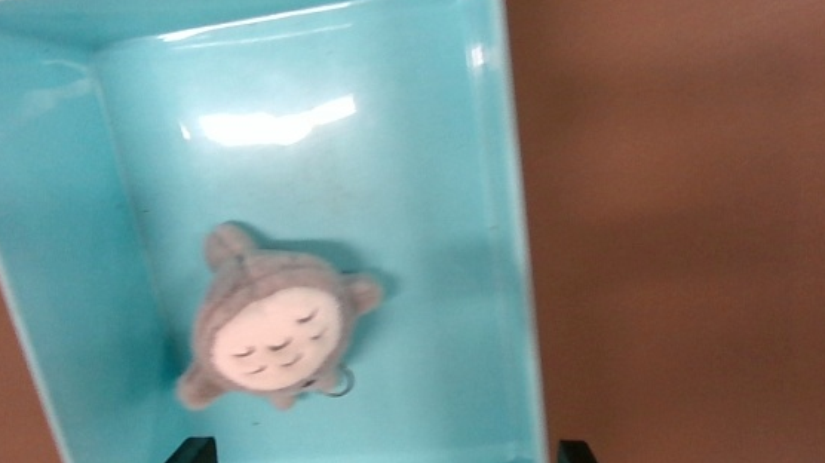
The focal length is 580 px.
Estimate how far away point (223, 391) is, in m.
0.309
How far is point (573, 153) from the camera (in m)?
0.328
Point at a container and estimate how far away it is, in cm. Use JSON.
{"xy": [520, 264], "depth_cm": 24.7}
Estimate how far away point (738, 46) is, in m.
0.307
